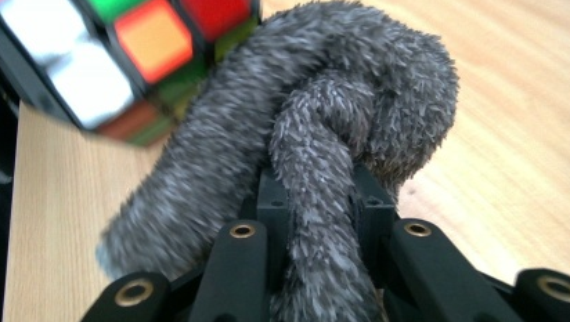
The distance from the camera to the cube at (119, 51) is 10.4 centimeters.
distance from the cube at (119, 51) to the spot at pixel (394, 243) is roughly 10.6 centimeters
Measured from the camera, the farther of the spot at pixel (242, 73) and the spot at pixel (418, 191) is the spot at pixel (418, 191).
In camera coordinates, the spot at pixel (324, 196) has a depth of 7.6 centimeters.
